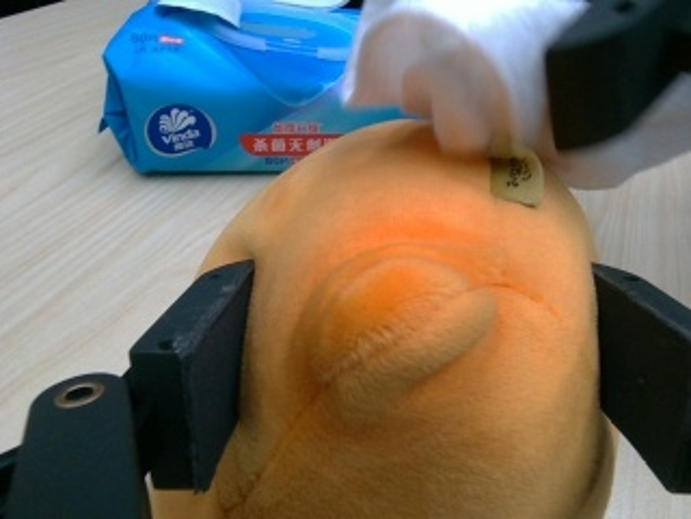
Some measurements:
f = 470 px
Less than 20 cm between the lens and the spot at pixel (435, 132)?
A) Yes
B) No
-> A
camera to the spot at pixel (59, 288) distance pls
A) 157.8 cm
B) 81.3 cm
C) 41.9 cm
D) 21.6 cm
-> D
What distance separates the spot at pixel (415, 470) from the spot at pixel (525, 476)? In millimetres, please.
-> 16 mm
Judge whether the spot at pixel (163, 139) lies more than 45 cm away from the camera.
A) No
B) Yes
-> A
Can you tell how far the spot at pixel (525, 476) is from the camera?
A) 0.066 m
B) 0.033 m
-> A
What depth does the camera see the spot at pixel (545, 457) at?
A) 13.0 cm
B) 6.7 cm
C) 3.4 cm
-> B
